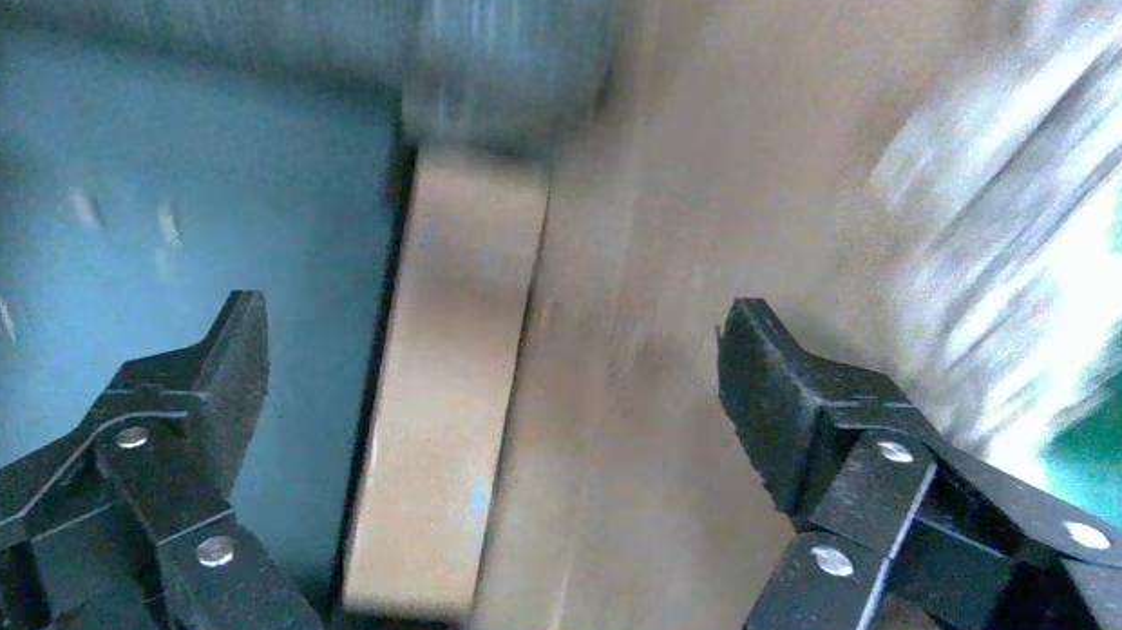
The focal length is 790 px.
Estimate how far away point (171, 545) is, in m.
0.085
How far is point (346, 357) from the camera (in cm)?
34.9
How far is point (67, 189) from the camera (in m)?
0.327
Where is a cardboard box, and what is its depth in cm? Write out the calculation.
Position in the image: (446, 382)
Edges: (402, 617), (483, 159)
Size in pixels = √((483 − 402)² + (617 − 159)²) = 465 px
True size ≈ 18.8 cm
Distance = focal length × true size ÷ size in pixels = 790 × 18.8 ÷ 465 = 31.9 cm
